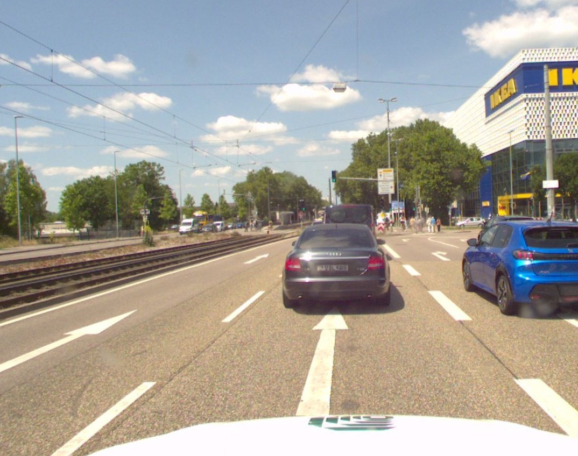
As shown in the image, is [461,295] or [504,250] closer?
[504,250]

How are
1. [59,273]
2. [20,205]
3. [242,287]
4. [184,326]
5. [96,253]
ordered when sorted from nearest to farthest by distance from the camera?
[184,326] < [242,287] < [59,273] < [96,253] < [20,205]

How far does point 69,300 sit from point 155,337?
4447 mm

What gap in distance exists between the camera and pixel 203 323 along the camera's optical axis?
25.9ft

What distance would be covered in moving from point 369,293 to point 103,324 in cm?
408

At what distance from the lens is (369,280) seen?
8159mm

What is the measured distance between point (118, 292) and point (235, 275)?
374cm

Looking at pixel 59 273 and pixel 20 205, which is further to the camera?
pixel 20 205

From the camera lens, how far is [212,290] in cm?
1155

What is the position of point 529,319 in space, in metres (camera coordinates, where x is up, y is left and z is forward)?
(-1.29, -3.45, 7.14)

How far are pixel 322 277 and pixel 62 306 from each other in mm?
5034

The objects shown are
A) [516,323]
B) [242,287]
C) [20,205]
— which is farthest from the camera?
[20,205]

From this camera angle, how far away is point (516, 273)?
715cm

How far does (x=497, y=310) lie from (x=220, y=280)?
745 cm

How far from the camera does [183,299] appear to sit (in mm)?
10445

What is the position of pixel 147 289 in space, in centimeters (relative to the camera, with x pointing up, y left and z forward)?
(-135, 310, 1219)

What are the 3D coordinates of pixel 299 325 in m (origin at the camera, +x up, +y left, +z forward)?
(-1.39, -0.20, 7.69)

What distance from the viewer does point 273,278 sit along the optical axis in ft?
43.8

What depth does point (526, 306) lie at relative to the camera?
689 cm

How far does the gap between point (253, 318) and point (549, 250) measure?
4427 millimetres

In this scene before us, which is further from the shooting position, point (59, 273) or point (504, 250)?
point (59, 273)

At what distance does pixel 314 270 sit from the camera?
8.23 metres

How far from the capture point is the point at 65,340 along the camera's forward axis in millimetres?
7232
